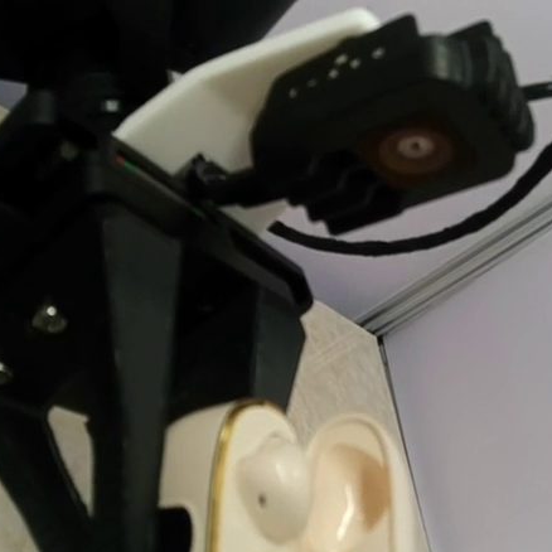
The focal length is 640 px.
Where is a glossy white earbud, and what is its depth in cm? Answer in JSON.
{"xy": [275, 479], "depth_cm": 10.2}
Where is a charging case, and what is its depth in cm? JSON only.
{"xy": [359, 528], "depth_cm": 11.5}
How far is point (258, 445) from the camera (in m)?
0.110
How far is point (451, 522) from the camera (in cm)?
79.8
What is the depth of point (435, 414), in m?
0.886
